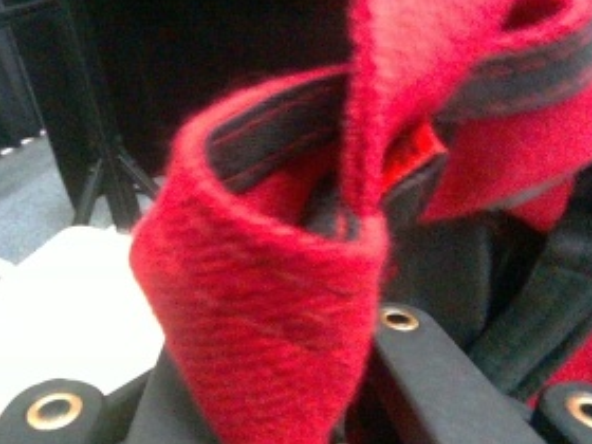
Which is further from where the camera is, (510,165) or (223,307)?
(510,165)

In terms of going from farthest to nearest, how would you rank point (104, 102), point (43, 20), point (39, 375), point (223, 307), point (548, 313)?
point (104, 102) > point (43, 20) > point (39, 375) > point (548, 313) > point (223, 307)

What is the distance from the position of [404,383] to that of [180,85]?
1.447m

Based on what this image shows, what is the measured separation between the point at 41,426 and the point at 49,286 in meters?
0.530

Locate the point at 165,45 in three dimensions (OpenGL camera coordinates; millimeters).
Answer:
(-385, 521, -1324)

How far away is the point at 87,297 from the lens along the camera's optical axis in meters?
0.499

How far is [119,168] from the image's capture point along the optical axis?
4.977ft

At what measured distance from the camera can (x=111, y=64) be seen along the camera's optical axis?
1427 millimetres

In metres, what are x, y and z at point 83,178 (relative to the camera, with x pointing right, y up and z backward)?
(-0.733, 0.151, -1.506)

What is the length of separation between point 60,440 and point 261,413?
2.6 centimetres

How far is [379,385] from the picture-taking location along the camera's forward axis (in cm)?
7.1

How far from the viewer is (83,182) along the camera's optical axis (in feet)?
4.971

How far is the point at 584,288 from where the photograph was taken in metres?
0.163

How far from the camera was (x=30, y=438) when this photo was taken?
0.172 feet

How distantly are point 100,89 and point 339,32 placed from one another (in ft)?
2.440

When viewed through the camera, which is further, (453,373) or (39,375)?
(39,375)

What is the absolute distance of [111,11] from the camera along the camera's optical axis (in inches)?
51.96

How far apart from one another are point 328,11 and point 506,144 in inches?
44.24

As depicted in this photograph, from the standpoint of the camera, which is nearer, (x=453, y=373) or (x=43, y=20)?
(x=453, y=373)

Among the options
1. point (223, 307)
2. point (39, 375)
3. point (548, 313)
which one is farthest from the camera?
point (39, 375)

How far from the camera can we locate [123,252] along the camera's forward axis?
570 mm

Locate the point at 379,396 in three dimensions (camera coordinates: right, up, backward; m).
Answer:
(0.012, -0.026, -0.071)

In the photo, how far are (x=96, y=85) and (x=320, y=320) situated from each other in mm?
1485
